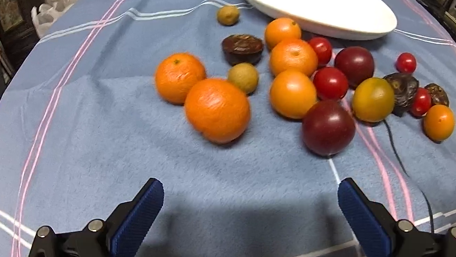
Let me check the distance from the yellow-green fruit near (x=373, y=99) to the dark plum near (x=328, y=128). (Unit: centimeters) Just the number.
5.9
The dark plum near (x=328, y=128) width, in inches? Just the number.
1.5
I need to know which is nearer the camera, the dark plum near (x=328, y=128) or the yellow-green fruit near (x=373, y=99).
dark plum
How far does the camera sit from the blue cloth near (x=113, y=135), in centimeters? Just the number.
15.2
